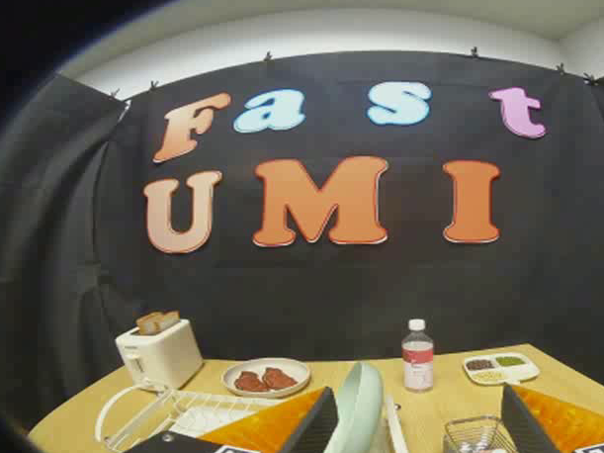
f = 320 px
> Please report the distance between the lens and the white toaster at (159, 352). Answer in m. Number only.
0.589
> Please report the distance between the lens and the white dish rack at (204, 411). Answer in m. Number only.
0.507
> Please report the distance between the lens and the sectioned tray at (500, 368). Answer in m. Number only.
0.534
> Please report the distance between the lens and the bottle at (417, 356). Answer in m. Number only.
0.518
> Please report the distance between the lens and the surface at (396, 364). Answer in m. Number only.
0.689
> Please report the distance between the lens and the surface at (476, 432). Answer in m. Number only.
0.287
